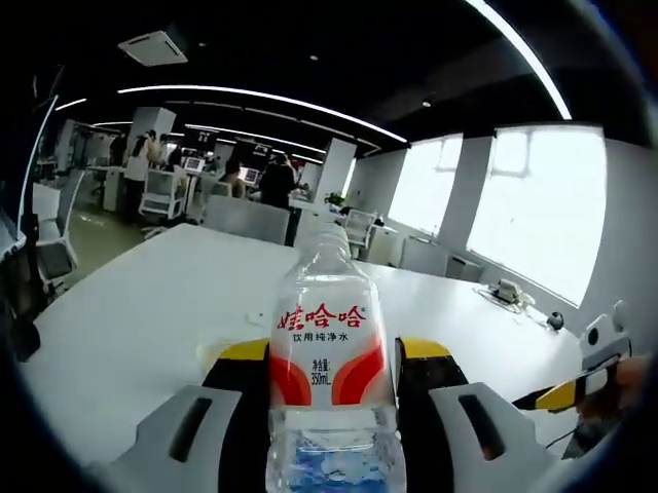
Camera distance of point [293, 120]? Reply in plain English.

Point [293, 120] is at a depth of 498.9cm.

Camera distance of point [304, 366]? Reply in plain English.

Point [304, 366] is at a depth of 7.1cm.

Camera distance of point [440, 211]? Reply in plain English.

Point [440, 211] is at a depth of 316.5cm.

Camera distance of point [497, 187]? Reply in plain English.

Point [497, 187] is at a depth of 216.4cm.

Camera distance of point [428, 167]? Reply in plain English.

Point [428, 167] is at a depth of 363.5cm.

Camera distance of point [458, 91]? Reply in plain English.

Point [458, 91] is at a depth of 207.0cm.

